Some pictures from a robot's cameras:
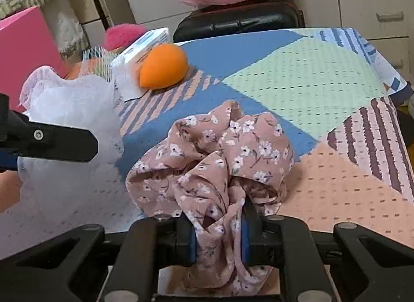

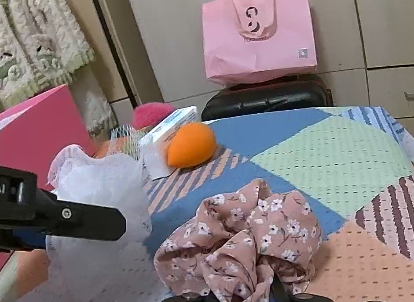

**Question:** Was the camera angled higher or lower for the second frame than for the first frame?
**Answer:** Higher.

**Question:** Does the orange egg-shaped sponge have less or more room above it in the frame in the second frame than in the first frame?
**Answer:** More.

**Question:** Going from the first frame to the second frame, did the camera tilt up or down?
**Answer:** Up.

